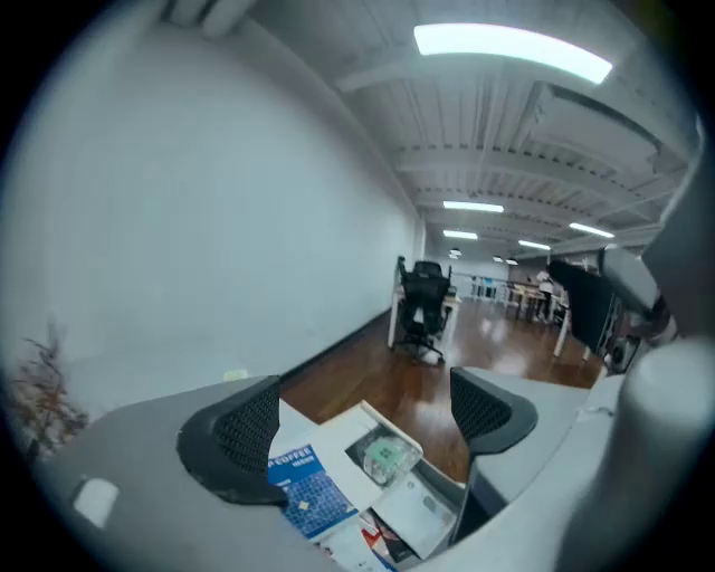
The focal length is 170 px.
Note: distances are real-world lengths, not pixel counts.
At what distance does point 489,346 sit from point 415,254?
3040 mm

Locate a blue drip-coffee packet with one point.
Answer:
(307, 493)

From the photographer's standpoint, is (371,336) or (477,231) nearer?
(371,336)

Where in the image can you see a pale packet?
(430, 508)

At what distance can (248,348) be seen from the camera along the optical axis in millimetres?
949

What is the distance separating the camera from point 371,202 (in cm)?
204.8

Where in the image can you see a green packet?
[385,457]

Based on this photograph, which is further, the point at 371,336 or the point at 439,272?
the point at 371,336

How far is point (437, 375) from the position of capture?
1476 mm

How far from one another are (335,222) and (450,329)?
1.663 meters

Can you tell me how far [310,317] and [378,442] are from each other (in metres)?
1.304

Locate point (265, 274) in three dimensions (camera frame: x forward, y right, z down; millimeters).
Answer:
(1002, -599, -83)

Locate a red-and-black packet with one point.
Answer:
[385,546]

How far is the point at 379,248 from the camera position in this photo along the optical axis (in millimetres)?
2463

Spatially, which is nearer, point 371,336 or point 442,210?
point 371,336

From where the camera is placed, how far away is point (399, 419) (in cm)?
98.1

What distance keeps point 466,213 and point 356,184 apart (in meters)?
3.740

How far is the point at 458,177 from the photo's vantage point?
2.596 m

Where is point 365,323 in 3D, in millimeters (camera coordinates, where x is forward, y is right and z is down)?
(2456, 109, 539)

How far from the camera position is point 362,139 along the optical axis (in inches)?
62.75

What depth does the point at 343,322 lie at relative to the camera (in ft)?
6.278
